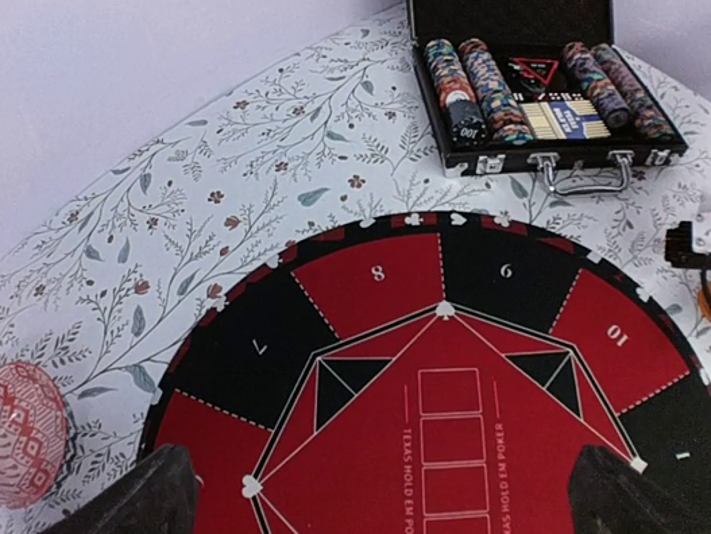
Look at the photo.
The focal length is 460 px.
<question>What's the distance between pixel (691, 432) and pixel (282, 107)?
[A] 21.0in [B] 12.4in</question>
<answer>A</answer>
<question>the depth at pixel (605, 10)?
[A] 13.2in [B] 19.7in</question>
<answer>B</answer>
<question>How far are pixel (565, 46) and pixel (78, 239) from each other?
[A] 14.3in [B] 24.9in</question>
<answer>B</answer>
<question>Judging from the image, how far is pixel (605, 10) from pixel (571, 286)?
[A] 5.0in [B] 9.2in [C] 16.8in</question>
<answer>C</answer>
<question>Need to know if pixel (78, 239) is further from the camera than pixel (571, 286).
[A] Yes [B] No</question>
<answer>A</answer>
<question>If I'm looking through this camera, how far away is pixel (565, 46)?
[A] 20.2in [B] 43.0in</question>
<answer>A</answer>
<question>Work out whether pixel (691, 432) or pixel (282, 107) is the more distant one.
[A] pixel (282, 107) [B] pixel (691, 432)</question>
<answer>A</answer>
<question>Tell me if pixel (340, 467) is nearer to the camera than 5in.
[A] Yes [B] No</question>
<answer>B</answer>
